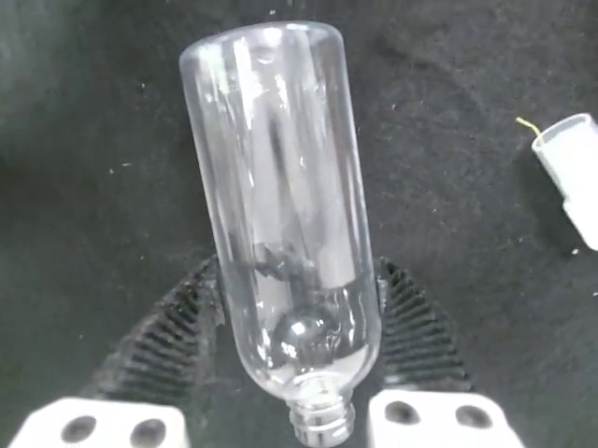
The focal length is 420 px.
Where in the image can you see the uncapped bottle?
(280, 169)

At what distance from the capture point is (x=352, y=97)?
0.138 m

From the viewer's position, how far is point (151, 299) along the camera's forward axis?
0.156 metres

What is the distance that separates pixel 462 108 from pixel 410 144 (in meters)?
0.020

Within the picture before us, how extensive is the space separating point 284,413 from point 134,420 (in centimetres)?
9.8

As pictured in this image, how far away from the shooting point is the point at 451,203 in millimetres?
147

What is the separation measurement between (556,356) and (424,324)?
84 mm

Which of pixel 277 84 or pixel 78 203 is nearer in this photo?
pixel 277 84

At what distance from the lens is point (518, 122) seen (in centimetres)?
14.0

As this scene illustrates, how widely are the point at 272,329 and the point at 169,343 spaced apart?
0.104 feet

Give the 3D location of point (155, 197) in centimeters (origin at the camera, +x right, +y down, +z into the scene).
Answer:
(-4.7, -0.8, 14.6)

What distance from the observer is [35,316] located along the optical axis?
0.158m

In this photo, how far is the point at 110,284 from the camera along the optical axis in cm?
15.4

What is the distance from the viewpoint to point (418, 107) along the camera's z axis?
13.8cm

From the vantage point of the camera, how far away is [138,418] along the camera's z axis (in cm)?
8.5

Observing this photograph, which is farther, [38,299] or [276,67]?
[38,299]

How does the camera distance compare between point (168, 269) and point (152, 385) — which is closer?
point (152, 385)

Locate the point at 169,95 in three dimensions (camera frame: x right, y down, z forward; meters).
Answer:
(-0.040, -0.040, 0.137)
